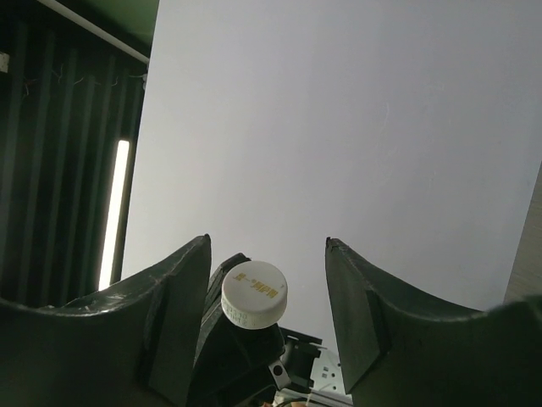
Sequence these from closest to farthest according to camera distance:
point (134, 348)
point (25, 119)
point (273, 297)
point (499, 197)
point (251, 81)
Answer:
point (134, 348) < point (273, 297) < point (499, 197) < point (251, 81) < point (25, 119)

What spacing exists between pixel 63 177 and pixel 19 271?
25.21 inches

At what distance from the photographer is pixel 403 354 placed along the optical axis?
0.198ft

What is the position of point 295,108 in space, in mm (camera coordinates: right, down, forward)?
(55, -227, 801)

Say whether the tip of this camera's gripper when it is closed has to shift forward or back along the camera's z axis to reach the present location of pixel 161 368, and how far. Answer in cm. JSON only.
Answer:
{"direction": "back", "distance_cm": 6.7}

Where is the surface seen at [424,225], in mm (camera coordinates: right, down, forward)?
(344, 49, 745)

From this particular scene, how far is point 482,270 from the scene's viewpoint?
0.719m

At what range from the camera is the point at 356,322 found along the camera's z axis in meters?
0.090

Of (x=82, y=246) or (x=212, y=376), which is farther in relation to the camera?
(x=82, y=246)

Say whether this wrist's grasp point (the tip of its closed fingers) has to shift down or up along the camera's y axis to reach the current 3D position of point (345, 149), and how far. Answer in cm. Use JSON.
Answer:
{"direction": "up", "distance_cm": 14.3}

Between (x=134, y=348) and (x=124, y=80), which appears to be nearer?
(x=134, y=348)

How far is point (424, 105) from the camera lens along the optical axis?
0.729m

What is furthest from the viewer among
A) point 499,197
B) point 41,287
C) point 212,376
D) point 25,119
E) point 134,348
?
point 41,287

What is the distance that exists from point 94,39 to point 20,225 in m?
1.242

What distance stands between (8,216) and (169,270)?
2.428 meters

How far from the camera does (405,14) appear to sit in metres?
0.727

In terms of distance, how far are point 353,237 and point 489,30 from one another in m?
0.525

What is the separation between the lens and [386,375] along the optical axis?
0.229 ft

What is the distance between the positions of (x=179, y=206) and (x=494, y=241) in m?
0.757

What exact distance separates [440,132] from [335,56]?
0.294 metres

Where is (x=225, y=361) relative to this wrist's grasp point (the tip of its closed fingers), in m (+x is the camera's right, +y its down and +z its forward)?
(-0.027, 0.083, 0.061)

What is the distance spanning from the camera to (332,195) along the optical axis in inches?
31.19

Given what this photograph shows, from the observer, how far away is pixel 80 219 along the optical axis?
2229mm

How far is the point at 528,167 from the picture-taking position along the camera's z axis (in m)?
0.685

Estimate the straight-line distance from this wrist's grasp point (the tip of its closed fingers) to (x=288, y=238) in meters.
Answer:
0.682

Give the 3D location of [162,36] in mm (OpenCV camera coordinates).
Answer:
(-294, -444, 879)

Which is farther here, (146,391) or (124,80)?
(124,80)
